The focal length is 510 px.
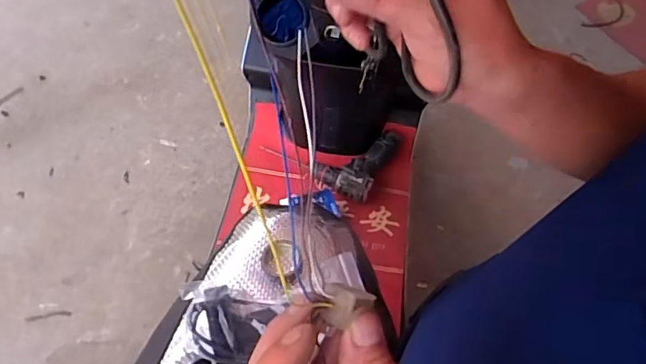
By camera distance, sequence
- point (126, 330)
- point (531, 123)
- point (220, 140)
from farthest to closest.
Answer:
point (220, 140) → point (126, 330) → point (531, 123)

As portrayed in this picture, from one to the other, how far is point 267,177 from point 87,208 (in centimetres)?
65.2

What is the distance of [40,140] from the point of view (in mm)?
1576

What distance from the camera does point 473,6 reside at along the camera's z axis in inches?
10.49

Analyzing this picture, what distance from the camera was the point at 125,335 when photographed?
51.34 inches

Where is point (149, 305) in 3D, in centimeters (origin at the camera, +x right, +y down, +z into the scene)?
(-45.2, 32.2, 134.6)

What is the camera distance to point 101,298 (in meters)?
1.359

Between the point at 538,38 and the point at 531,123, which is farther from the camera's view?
the point at 538,38

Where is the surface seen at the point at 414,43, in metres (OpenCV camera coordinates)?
(0.051, -0.077, 0.283)

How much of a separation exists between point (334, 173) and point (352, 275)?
1.764 ft

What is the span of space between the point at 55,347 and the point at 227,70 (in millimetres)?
971

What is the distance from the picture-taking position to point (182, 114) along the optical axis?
1.660 meters

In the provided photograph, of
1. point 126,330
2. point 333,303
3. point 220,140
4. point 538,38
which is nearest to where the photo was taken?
point 333,303

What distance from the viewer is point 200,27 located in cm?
179.2

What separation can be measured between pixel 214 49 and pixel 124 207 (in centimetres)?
63.2

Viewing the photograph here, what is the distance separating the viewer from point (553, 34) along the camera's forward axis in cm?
178.6

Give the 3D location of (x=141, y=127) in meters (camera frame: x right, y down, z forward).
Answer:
(-0.575, -0.172, 1.626)

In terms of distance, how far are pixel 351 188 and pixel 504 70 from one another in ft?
2.645

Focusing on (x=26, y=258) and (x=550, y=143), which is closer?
(x=550, y=143)

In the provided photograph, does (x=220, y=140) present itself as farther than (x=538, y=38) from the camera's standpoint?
No

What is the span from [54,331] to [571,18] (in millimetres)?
1867

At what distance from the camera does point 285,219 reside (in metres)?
0.663

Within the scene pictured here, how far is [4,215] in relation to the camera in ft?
4.780
